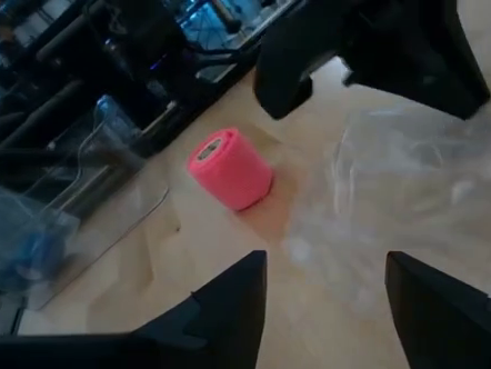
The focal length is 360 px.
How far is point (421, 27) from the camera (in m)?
0.198
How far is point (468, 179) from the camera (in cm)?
21.5
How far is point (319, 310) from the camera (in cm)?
21.5
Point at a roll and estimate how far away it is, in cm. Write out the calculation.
Position in the image: (229, 170)
Edges: (204, 142), (260, 198)
Size in the image = √((260 - 204)² + (198 - 142)²) = 79 px
Actual size ≈ 6.7 cm
Distance = focal length · actual size / size in the image = 360 · 6.7 / 79 = 30.5 cm
